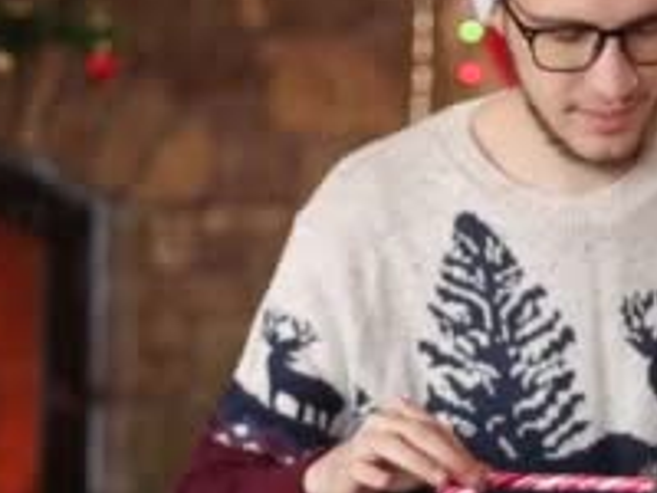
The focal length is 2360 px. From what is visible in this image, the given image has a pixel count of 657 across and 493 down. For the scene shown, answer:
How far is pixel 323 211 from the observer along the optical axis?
214 centimetres

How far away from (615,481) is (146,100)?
66.4 inches

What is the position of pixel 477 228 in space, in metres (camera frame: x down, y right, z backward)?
(-0.02, 0.14, -2.14)

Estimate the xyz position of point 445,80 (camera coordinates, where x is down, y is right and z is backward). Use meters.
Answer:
(-0.26, 0.18, -3.72)

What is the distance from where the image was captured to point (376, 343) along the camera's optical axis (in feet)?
6.88

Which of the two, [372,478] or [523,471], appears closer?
[372,478]

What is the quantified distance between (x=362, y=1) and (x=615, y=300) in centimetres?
158

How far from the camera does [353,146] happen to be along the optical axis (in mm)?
3675

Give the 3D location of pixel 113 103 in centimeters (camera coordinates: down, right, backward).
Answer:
(-21, -32, -349)

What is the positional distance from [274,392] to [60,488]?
161 cm

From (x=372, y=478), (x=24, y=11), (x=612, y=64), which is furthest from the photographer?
(x=24, y=11)

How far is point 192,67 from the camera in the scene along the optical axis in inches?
139

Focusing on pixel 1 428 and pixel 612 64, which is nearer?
pixel 612 64

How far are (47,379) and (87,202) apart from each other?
0.27m

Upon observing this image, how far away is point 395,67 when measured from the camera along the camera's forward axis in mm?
3694

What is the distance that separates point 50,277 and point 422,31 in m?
0.69

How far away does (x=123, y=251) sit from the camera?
354 centimetres

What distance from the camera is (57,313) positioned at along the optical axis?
3563 millimetres

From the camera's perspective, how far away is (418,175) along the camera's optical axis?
7.10 ft

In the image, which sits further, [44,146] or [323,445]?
[44,146]

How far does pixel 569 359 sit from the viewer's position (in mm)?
2125

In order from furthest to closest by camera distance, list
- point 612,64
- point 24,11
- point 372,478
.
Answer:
point 24,11
point 612,64
point 372,478

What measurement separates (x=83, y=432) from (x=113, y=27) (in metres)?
0.63
